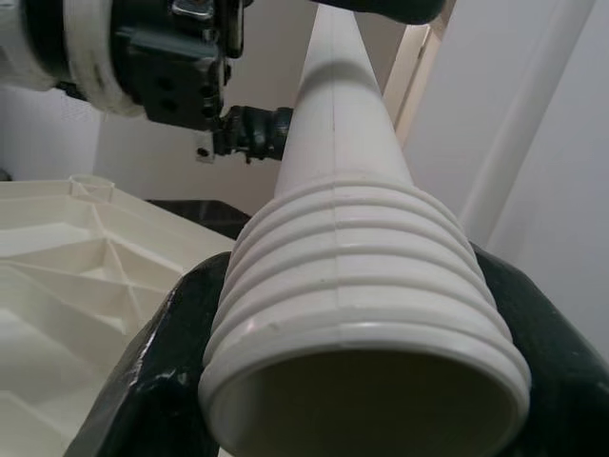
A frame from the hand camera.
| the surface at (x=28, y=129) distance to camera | 32.1 inches |
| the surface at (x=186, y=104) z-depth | 5.3 inches |
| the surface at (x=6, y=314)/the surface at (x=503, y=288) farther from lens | the surface at (x=6, y=314) |
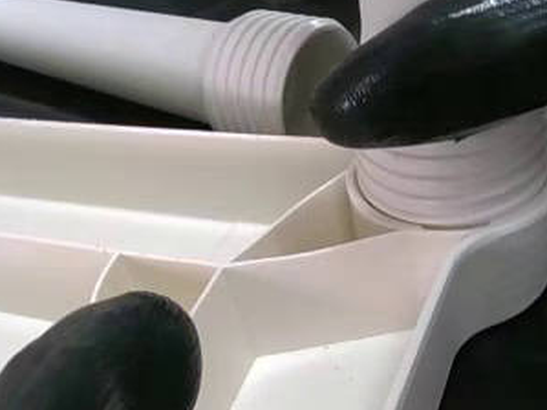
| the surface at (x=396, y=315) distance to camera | 7.0 inches |
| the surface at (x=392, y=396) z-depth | 5.5 inches |
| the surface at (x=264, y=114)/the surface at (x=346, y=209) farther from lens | the surface at (x=264, y=114) |
